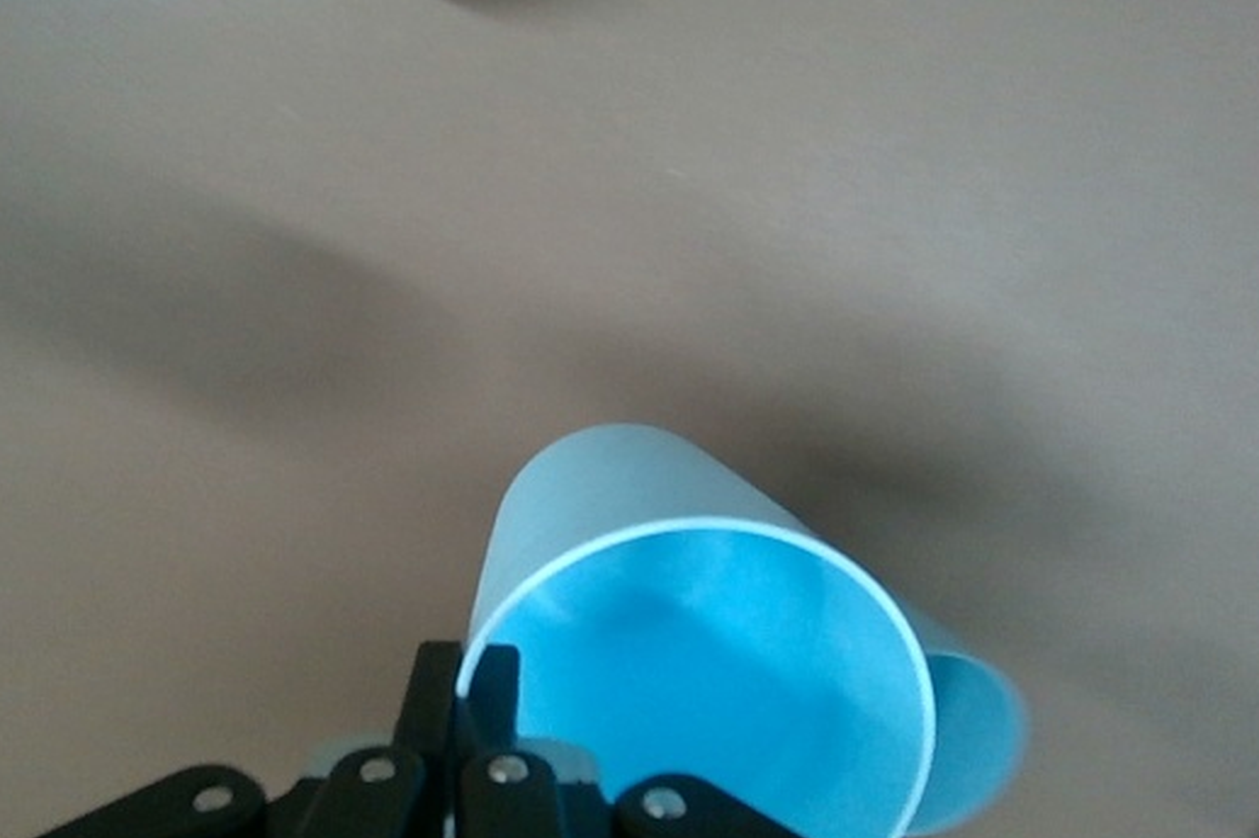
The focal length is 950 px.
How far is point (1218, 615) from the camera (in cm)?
41.6
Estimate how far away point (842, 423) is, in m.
0.383
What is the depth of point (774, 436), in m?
0.383
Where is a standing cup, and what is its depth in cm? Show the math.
Position in the image: (980, 746)
Edges: (963, 823), (980, 658)
Size in the image = sqrt((980 - 963)^2 + (823 - 658)^2) = 166 px
Physical size: about 6.2 cm
Depth = focal length * physical size / size in the image = 950 * 6.2 / 166 = 35.5 cm
